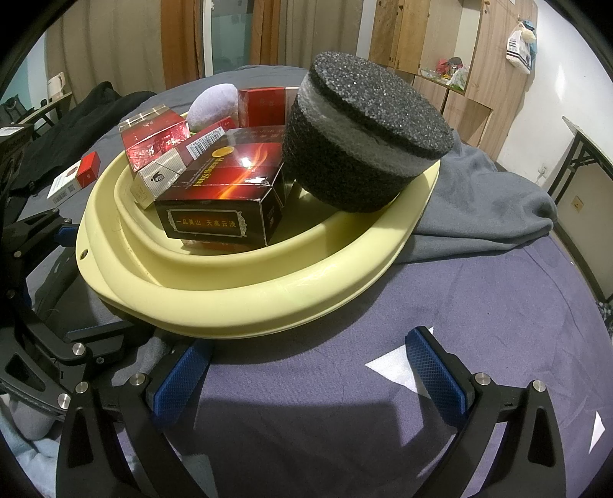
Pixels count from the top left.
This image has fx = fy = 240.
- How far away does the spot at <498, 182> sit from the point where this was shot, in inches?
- The depth is 6.8 inches.
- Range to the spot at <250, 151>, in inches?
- The spot at <250, 151> sits about 4.7 inches away.
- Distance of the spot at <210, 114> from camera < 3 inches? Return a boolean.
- False
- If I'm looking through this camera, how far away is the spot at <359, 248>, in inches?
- It's 3.1 inches away.
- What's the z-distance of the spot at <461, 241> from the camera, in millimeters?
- Looks like 138 millimeters.
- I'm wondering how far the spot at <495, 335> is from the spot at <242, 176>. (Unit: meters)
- About 0.171 meters, straight-line.
